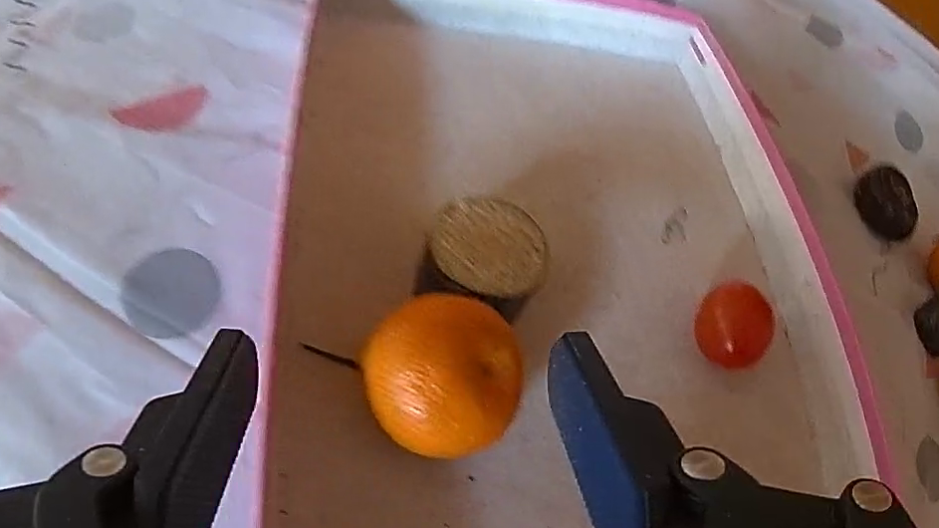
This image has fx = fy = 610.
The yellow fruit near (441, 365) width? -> Around 3.8 cm.
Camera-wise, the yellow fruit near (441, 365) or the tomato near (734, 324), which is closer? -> The yellow fruit.
